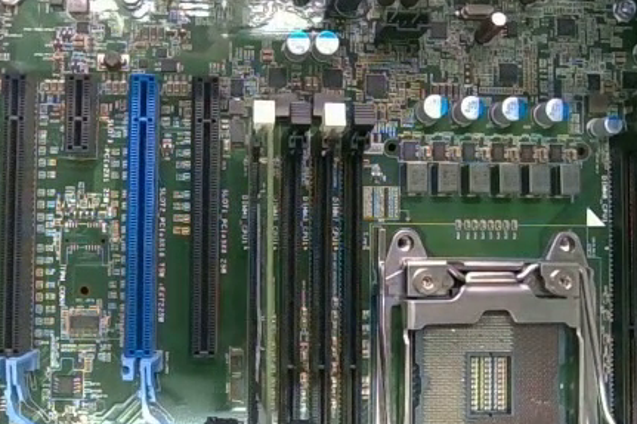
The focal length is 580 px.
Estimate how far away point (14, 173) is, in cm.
19.2
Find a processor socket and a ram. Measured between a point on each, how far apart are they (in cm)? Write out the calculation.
Processor socket: at (489, 370), depth ≈ 19.5 cm
Ram: at (268, 305), depth ≈ 19.5 cm
Gap in the image plane ≈ 7.8 cm
Depth gap = 19.5 − 19.5 = 0.0 cm
Total distance = √(gap in the image plane² + depth gap²) = √(7.8² + 0.0²) = 7.8 cm
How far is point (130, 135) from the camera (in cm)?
18.8
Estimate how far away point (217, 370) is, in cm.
19.5
